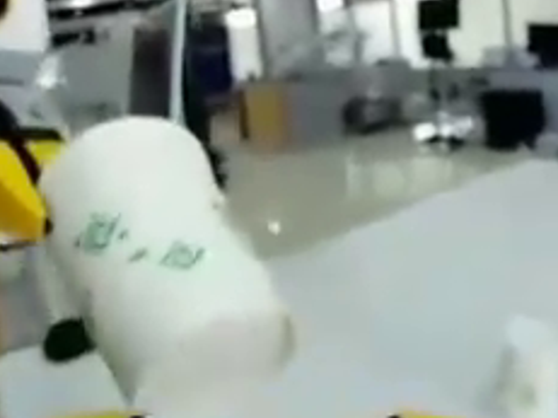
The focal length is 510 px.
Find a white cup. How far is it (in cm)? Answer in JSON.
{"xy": [172, 291], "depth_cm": 13.5}
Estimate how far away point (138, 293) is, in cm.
13.7
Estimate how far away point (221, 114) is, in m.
6.108
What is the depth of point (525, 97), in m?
3.887
